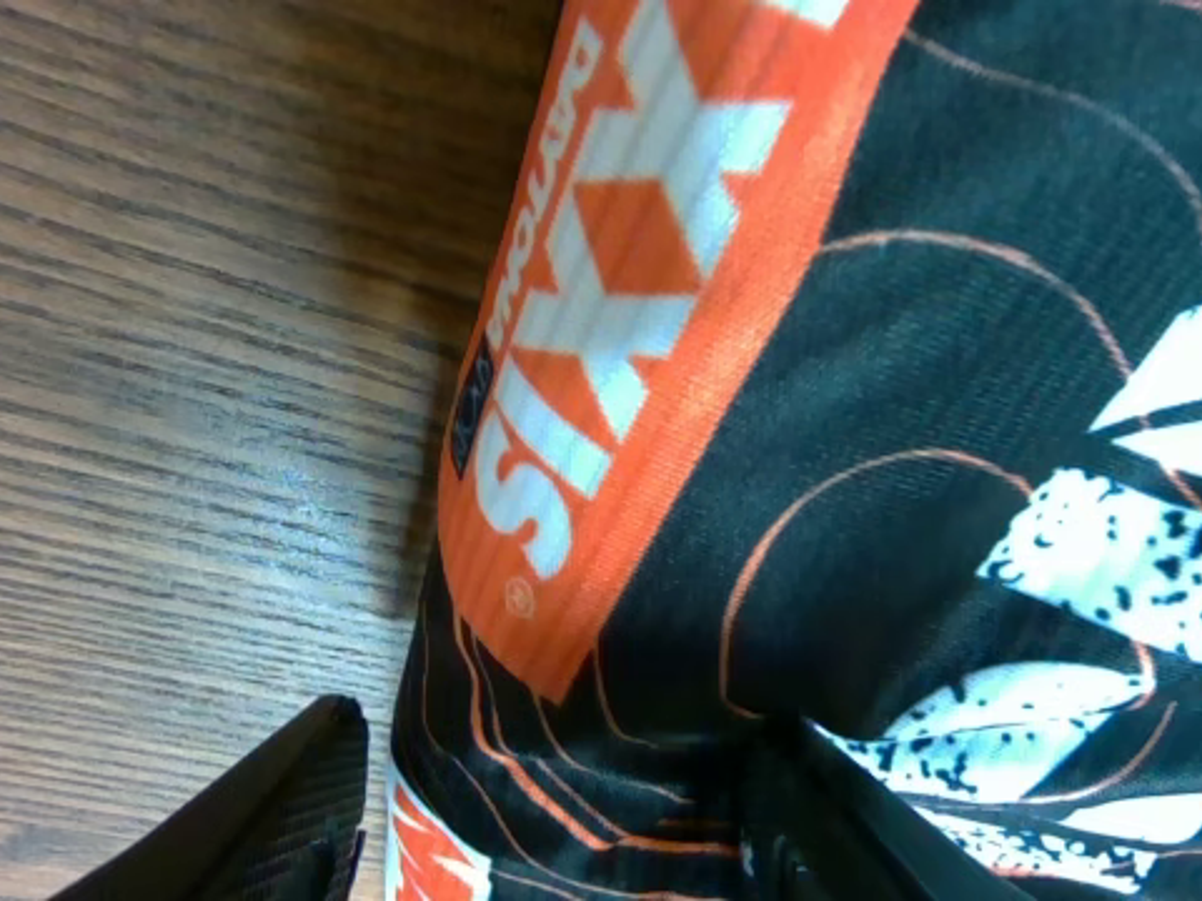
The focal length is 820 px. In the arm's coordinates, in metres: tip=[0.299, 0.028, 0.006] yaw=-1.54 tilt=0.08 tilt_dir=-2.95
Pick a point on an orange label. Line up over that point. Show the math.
Orange label: at (704, 96)
Going straight down, the gripper lands at: (552, 740)
Offset right in the picture: about 0.010 m
Offset up in the picture: about 0.071 m
Picture right, in the arm's axes = (cos(yaw), sin(yaw)) = (cos(-1.54), sin(-1.54)) = (0.031, -1.000)
Picture up, in the arm's axes = (-sin(yaw), cos(yaw)) = (1.000, 0.031)
Move = offset right * picture right + offset up * picture up = 0.010 * (0.031, -1.000) + 0.071 * (1.000, 0.031) = (0.071, -0.008) m
Goal = tip + move = (0.299, 0.028) + (0.071, -0.008) = (0.370, 0.020) m
Distance to move = sqrt(0.071^2 + (-0.008)^2) = 0.071 m
Lined up before the move (within 0.02 m)? 0.071 >= 0.02, so no
